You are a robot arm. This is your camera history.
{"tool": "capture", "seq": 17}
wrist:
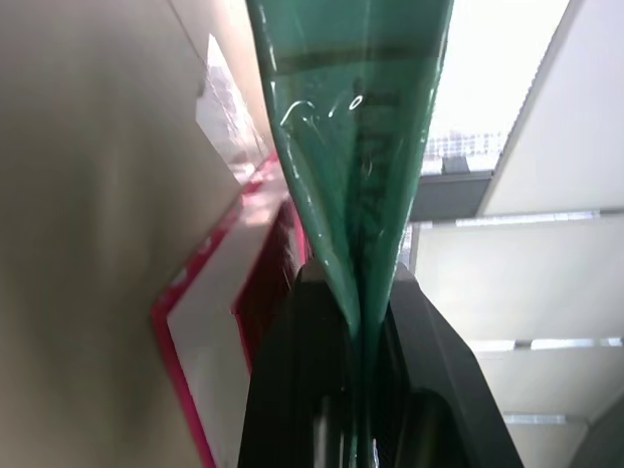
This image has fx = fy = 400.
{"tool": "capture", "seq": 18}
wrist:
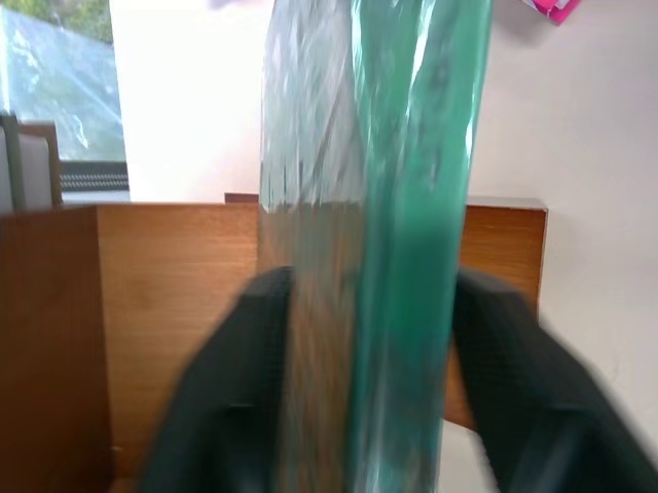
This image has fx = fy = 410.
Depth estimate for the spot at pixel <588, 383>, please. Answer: 0.065m.
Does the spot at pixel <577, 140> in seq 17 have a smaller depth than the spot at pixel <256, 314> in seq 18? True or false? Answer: False.
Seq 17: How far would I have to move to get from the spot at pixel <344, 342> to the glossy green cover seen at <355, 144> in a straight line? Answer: 0.033m.
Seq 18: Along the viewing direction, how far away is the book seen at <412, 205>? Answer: 0.067m.
